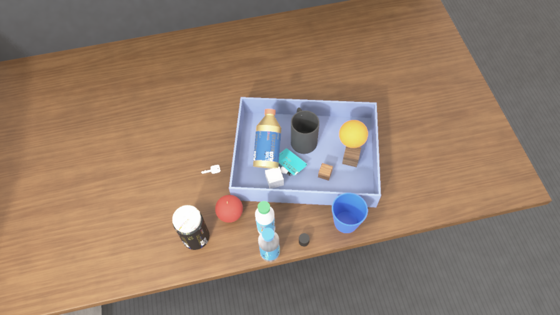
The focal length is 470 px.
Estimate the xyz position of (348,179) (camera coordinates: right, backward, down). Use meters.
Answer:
(0.194, -1.337, 0.061)

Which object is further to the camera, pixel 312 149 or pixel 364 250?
pixel 364 250

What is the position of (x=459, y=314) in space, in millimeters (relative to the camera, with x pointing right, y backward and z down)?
(781, -2047, 681)

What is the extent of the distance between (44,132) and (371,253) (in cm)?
146.4

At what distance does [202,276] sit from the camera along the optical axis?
1211 millimetres

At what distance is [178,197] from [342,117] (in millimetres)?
542

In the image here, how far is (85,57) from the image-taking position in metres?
1.581

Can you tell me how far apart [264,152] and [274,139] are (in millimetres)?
45

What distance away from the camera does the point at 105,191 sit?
4.379 ft

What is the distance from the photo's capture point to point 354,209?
4.148 feet

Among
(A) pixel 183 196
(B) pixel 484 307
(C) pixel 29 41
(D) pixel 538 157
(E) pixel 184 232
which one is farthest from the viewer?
(D) pixel 538 157

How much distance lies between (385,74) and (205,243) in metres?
0.785

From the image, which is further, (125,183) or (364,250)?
(364,250)

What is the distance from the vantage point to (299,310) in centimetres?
206.5

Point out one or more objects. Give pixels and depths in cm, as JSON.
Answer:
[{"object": "cup", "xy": [349, 212], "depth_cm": 128.7}, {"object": "key", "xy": [213, 170], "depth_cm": 135.8}, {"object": "card", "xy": [291, 162], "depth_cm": 134.4}, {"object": "bottle", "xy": [264, 217], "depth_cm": 115.8}]

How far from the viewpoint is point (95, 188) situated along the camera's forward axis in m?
1.340

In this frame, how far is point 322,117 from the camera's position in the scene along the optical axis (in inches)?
56.77

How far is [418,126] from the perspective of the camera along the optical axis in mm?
1423
